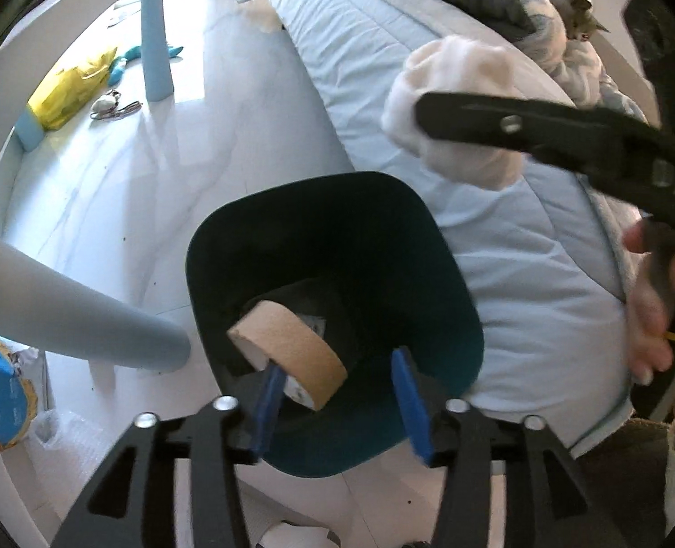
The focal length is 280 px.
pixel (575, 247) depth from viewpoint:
15.3 cm
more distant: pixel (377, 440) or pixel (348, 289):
Pixel (348, 289)
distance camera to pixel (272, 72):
65.0 cm
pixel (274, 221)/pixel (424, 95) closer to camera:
Pixel (424, 95)
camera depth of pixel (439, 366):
26.7 cm
